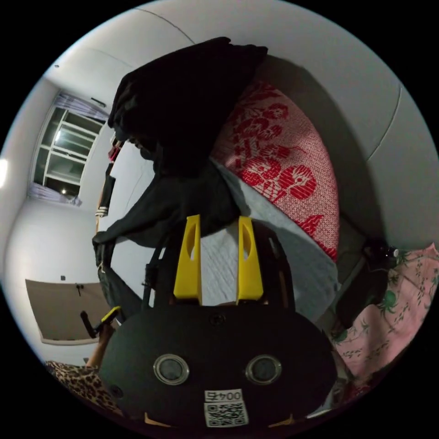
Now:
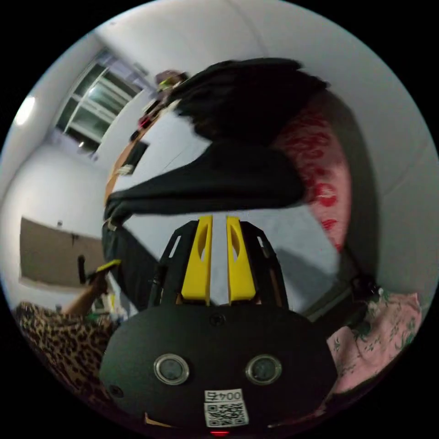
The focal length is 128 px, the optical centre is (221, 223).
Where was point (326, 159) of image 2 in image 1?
[288, 133]
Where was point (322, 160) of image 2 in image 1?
[283, 136]
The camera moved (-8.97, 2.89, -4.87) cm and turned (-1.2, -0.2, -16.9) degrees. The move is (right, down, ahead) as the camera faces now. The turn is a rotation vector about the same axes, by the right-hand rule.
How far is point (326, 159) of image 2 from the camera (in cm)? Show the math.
In image 1: (288, 133)
Lens distortion: too large to triangulate
Depth by eye ≈ 23.1 cm
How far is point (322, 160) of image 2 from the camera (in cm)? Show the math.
In image 1: (283, 136)
Lens distortion: too large to triangulate
Depth by eye ≈ 23.7 cm
